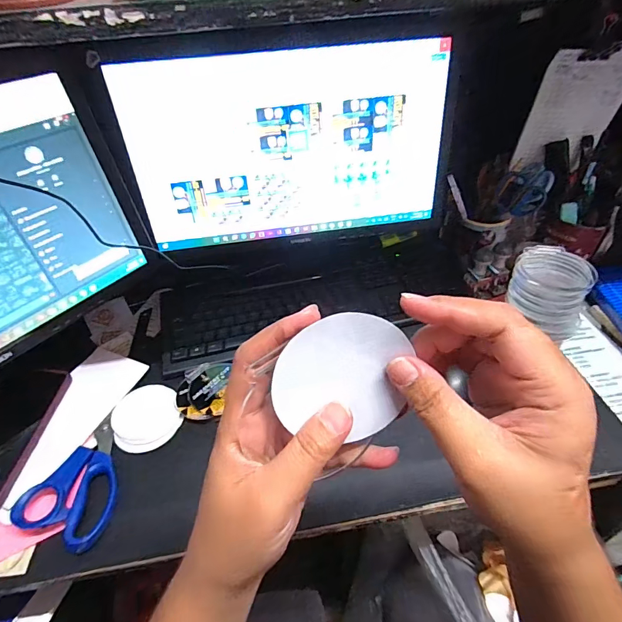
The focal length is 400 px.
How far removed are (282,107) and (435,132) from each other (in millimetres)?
212

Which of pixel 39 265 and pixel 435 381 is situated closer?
pixel 435 381

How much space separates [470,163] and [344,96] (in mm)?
253

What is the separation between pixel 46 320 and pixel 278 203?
329mm

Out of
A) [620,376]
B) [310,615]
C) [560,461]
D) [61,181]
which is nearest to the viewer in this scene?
[560,461]

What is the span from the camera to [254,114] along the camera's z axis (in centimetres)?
50.1

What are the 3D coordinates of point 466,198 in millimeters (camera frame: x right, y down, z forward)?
(259, -187, 657)

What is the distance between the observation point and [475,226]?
0.616 metres

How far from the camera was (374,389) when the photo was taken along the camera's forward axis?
203mm

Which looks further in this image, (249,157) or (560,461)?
(249,157)

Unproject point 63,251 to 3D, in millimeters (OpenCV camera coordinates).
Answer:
(-291, -70, 466)

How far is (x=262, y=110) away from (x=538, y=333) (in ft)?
1.487

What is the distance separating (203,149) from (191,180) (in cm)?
4.3

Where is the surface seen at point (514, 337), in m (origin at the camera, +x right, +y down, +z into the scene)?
(0.085, 0.011, 0.165)

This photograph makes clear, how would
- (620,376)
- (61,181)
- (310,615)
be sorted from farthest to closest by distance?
(310,615) > (620,376) > (61,181)

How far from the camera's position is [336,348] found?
7.52 inches

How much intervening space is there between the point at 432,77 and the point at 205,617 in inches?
23.23

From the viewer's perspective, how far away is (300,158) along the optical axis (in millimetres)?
538

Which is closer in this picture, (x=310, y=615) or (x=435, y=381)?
(x=435, y=381)

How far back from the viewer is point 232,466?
7.54 inches

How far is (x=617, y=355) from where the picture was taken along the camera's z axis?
52.0 cm

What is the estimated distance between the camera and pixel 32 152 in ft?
1.380

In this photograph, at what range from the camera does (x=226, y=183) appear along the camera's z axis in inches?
21.28
